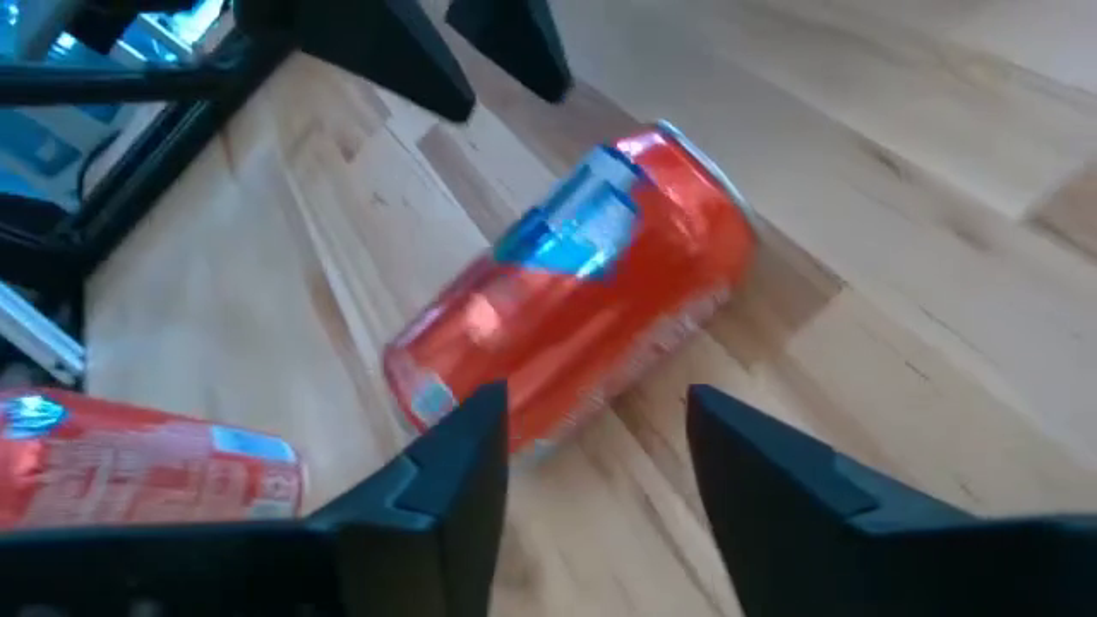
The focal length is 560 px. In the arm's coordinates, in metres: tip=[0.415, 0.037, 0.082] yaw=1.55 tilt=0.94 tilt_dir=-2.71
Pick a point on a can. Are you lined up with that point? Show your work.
Can: at (575, 293)
Spot straight below the gripper: (732, 472)
Error right in the picture: about -0.021 m
Error up in the picture: about 0.042 m
Picture right, in the arm's axes = (cos(yaw), sin(yaw)) = (cos(1.55), sin(1.55)) = (0.021, 1.000)
Picture up, in the arm's axes = (-sin(yaw), cos(yaw)) = (-1.000, 0.021)
Move = error right * picture right + error up * picture up = -0.021 * (0.021, 1.000) + 0.042 * (-1.000, 0.021) = (-0.042, -0.020) m
Target = tip + move = (0.415, 0.037) + (-0.042, -0.020) = (0.373, 0.017) m
Distance to move = sqrt((-0.042)^2 + (-0.020)^2) = 0.047 m
Lined up (within 0.02 m)? 0.047 >= 0.02, so no
